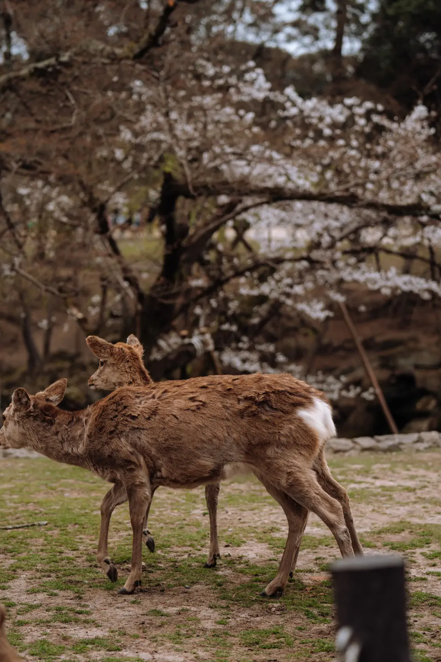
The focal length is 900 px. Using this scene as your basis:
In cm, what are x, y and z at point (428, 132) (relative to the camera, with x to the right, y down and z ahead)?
(378, -360, 1642)

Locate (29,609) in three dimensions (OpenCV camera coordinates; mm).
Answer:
(-1111, 1618, 5189)

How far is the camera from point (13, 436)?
20.4 ft

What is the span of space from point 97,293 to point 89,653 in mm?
16802

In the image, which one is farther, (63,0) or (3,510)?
(63,0)

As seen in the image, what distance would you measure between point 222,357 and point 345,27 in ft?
29.0

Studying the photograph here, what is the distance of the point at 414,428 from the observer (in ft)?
60.9

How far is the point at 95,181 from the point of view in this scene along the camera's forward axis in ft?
46.3

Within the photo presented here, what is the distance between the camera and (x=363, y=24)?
2100 centimetres

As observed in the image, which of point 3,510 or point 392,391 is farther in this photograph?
point 392,391

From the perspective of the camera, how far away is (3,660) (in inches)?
124

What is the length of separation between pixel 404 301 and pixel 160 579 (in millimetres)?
16941

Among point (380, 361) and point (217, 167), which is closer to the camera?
point (217, 167)

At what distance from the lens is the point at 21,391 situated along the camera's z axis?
610 centimetres

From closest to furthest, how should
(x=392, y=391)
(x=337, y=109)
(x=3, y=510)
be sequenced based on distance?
(x=3, y=510)
(x=337, y=109)
(x=392, y=391)

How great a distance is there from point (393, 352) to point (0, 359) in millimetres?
9354

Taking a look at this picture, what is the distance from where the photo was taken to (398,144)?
15.1 m

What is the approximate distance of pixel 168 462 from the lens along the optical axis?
5742 millimetres

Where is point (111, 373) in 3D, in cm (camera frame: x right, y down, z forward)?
(-82, 32, 670)

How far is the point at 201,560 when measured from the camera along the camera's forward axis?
642 centimetres

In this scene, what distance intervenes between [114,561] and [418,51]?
55.3 ft

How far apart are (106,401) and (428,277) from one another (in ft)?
52.1

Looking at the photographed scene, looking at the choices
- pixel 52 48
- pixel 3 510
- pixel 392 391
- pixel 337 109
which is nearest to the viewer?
pixel 3 510
